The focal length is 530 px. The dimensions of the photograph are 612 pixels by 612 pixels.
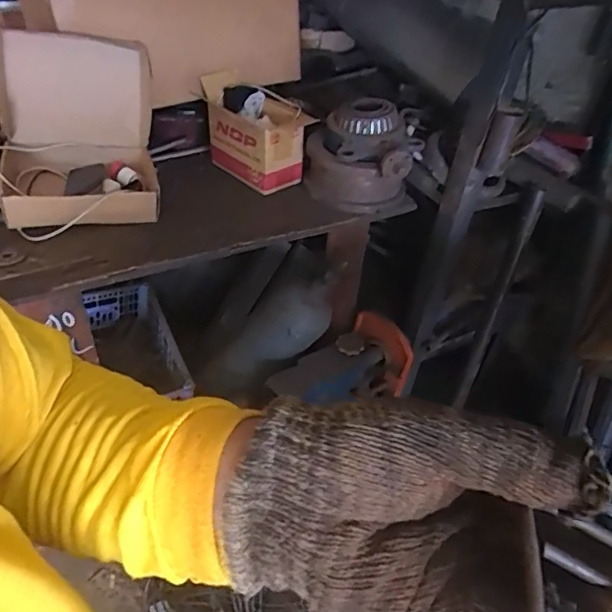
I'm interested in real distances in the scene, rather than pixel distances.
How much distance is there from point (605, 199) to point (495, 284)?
285 millimetres

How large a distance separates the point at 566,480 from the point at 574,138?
1152 millimetres

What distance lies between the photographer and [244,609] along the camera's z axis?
1127mm

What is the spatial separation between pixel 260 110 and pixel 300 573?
3.518 ft

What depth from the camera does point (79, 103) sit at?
41.79 inches

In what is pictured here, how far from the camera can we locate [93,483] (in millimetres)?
262

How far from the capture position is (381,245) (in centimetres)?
158.7

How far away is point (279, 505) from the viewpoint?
0.204 metres

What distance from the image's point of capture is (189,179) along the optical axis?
132.9 centimetres

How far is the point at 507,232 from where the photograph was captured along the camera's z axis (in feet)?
4.198

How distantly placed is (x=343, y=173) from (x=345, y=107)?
16.2 centimetres

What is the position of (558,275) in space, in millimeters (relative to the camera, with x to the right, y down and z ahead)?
(618, -77, 1326)

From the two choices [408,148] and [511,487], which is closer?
[511,487]

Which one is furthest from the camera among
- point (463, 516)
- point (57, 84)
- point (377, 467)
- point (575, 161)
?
point (575, 161)

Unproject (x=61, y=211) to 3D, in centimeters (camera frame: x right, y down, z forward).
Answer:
(-42.9, -16.6, 91.0)

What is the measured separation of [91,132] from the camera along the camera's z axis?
3.523ft

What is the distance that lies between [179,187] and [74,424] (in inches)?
45.18

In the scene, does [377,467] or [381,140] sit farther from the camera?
[381,140]

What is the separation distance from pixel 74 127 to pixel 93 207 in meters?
0.234

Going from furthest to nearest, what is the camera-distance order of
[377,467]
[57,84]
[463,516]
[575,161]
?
[575,161] > [57,84] > [463,516] > [377,467]

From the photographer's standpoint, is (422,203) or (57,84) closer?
(57,84)

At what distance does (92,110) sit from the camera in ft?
3.506

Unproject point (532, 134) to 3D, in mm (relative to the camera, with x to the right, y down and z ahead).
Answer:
(516, -393, 1220)
